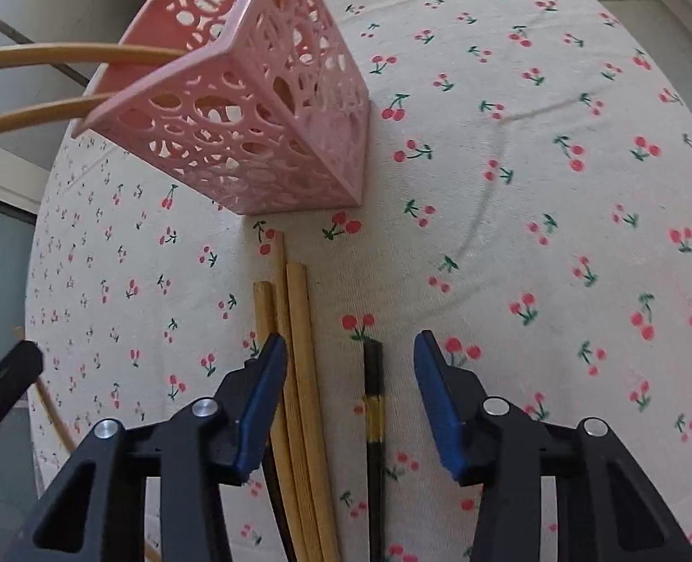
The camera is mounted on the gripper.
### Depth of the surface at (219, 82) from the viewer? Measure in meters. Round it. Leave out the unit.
0.07

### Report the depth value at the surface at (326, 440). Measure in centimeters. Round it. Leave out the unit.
14

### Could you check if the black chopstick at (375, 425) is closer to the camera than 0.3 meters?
yes

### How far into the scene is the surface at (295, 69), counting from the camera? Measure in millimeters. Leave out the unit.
89

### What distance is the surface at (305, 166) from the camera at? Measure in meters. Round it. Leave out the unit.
0.12

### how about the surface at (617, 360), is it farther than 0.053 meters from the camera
yes

